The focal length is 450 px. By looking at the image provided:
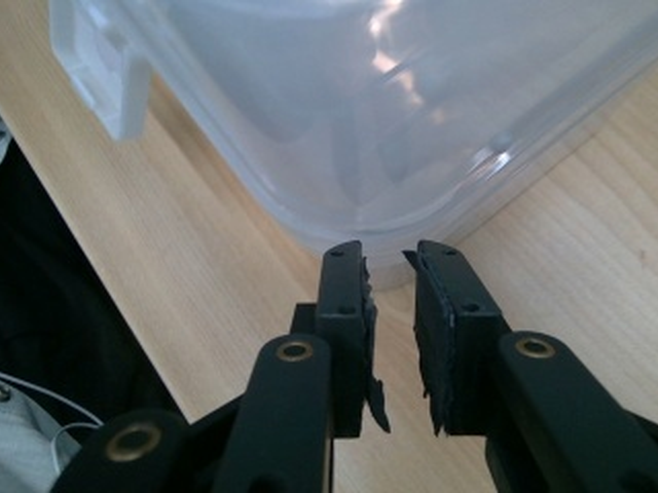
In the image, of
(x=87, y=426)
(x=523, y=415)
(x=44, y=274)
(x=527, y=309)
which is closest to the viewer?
(x=523, y=415)

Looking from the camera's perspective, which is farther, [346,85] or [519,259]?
[346,85]

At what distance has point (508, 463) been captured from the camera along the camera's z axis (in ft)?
0.222

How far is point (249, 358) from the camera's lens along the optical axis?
218mm

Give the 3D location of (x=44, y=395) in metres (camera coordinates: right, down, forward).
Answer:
(-0.161, 0.084, 0.259)

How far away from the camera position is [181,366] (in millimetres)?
221

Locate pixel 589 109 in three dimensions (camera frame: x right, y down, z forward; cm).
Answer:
(13.6, -7.2, 22.5)

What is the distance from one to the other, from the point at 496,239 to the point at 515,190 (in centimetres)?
2.8

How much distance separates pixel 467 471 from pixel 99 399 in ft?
0.711

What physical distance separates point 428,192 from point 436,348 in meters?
0.152

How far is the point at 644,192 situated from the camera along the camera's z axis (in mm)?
212

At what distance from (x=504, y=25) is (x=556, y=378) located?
242 mm

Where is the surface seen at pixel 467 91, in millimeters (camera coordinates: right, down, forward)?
(75, -84, 237)

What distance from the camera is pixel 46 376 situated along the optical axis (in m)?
0.264

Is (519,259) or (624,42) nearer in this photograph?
(519,259)

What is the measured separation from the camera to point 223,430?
0.218 ft

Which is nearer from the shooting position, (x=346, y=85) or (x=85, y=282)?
(x=346, y=85)

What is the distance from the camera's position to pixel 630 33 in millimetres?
235

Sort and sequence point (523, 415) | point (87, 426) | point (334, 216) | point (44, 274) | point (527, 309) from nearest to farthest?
point (523, 415) < point (527, 309) < point (334, 216) < point (87, 426) < point (44, 274)

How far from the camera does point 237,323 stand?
0.730 ft

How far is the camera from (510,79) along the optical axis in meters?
0.236

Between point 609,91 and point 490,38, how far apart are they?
0.228 ft

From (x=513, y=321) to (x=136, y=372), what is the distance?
22.5cm
